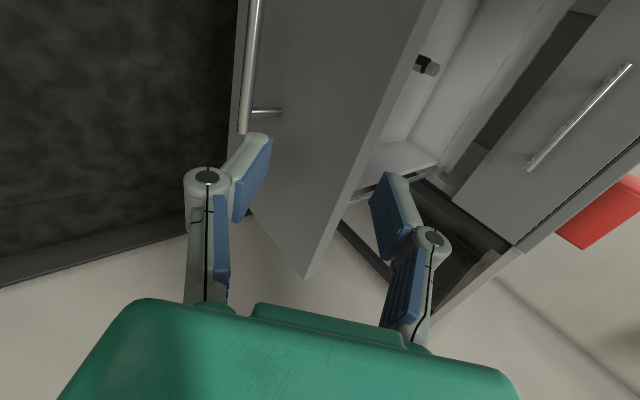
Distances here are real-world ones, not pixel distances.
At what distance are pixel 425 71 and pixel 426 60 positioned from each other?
0.016 m

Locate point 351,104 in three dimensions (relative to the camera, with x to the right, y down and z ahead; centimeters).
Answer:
(2.4, -7.1, 18.9)

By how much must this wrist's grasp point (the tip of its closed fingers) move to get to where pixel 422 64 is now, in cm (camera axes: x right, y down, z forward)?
(16.3, -20.9, 27.8)

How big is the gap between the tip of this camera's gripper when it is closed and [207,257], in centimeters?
7.3

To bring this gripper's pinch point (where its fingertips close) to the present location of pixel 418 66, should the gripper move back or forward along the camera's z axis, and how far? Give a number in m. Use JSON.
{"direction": "forward", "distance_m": 0.284}

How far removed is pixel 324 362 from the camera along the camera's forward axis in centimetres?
4.0

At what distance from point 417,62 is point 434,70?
3.1 cm

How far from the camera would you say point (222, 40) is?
1.900ft

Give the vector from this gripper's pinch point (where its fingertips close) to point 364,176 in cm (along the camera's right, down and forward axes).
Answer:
(7.7, -3.3, 32.1)

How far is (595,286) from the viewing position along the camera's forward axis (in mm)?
818

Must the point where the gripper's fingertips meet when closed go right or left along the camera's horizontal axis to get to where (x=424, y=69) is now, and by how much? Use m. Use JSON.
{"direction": "right", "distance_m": 0.167}

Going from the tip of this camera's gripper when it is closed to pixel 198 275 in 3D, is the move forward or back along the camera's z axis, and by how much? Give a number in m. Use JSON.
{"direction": "back", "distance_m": 0.061}

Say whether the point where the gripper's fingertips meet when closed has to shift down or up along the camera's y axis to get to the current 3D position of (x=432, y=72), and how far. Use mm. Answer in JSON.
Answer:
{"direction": "up", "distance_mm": 193}

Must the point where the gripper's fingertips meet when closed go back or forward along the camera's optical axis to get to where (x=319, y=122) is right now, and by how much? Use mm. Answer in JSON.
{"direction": "forward", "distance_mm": 91}

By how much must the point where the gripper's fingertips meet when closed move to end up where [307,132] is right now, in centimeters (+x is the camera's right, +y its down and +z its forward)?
(-1.3, -5.3, 10.6)

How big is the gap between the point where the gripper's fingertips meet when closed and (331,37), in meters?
0.128

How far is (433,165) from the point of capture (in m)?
0.610

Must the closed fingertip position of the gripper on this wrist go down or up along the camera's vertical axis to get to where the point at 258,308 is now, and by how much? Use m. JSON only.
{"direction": "down", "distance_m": 0.030}

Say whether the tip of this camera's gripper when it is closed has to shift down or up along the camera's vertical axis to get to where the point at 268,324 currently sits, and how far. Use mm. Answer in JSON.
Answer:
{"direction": "down", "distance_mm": 30}

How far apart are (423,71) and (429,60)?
0.017m
